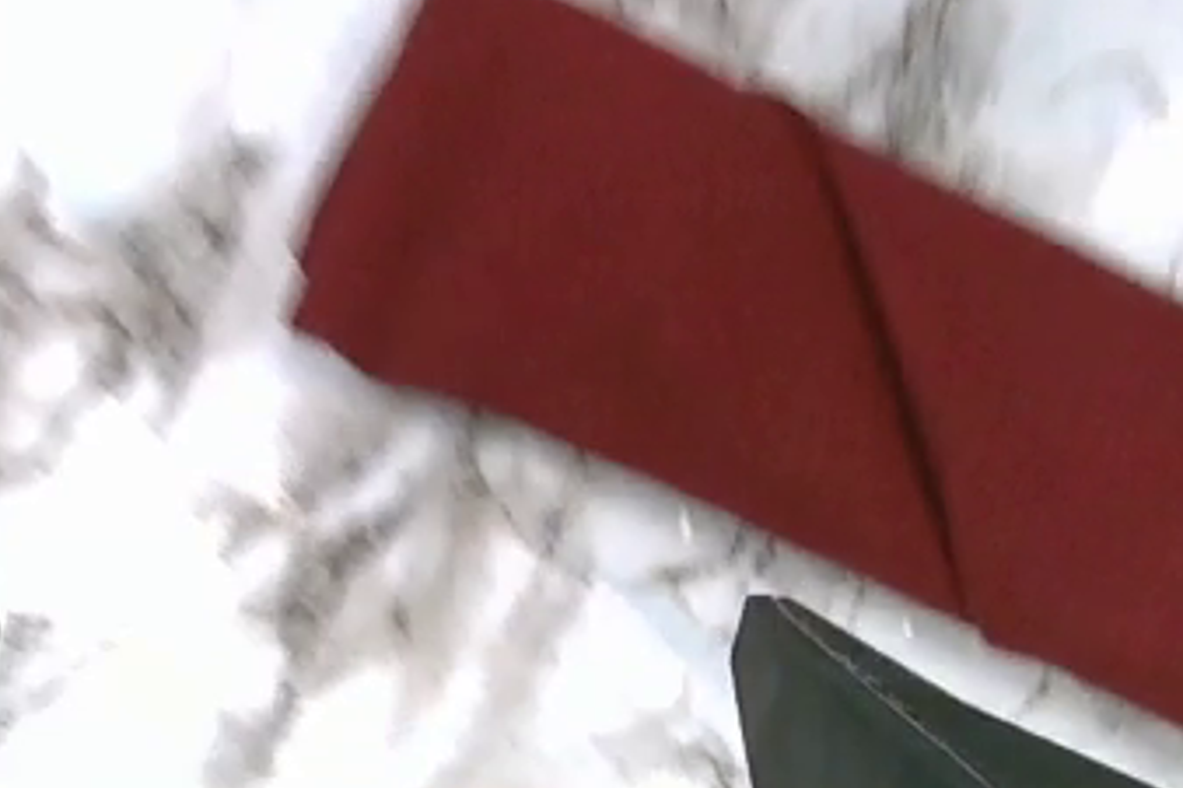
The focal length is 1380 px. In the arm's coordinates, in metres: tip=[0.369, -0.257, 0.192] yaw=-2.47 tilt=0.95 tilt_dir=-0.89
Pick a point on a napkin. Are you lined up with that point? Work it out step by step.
Napkin: at (603, 246)
Spot straight below the gripper: (388, 596)
Error right in the picture ≈ 0.046 m
Error up in the picture ≈ 0.074 m
Picture right, in the arm's axes = (cos(yaw), sin(yaw)) = (cos(-2.47), sin(-2.47)) = (-0.783, -0.622)
Picture up, in the arm's axes = (-sin(yaw), cos(yaw)) = (0.622, -0.783)
Move = error right * picture right + error up * picture up = 0.046 * (-0.783, -0.622) + 0.074 * (0.622, -0.783) = (0.010, -0.087) m
Target = tip + move = (0.369, -0.257) + (0.010, -0.087) = (0.379, -0.344) m
Distance to move = sqrt(0.010^2 + (-0.087)^2) = 0.088 m
Lined up (within 0.02 m)? 0.088 >= 0.02, so no
